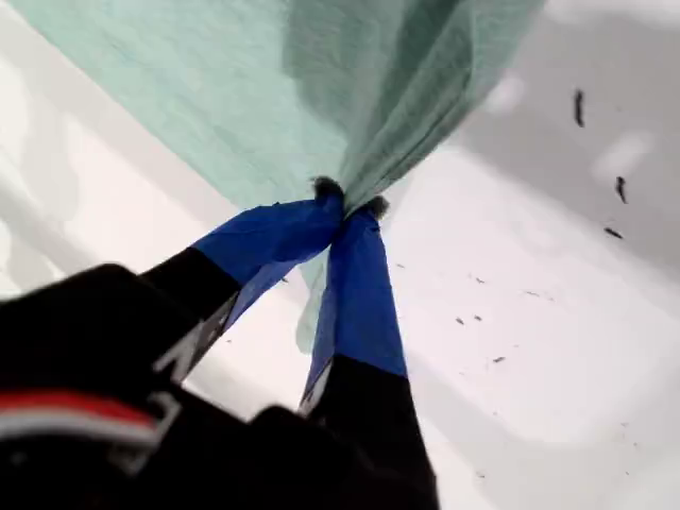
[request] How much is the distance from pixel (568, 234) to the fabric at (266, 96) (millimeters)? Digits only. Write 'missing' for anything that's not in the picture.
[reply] 129
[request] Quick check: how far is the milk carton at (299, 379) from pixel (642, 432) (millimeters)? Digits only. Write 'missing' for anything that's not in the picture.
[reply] missing
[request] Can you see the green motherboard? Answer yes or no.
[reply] no
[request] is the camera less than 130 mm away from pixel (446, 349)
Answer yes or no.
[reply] no
